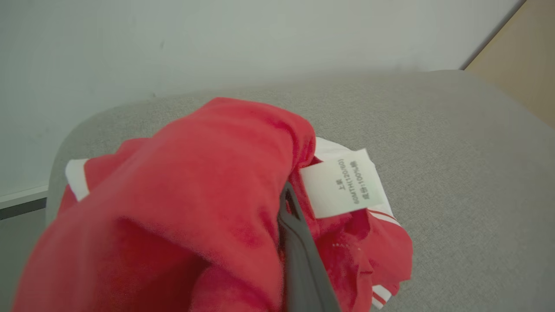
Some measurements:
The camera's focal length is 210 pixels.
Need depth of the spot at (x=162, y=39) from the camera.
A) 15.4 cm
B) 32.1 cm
B) 32.1 cm
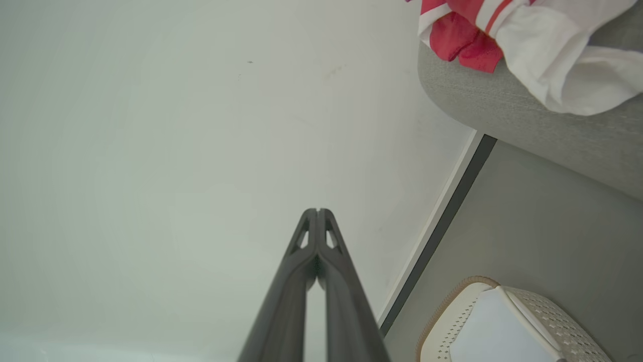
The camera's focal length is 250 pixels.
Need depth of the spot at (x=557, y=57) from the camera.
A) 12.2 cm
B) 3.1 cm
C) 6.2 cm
A) 12.2 cm
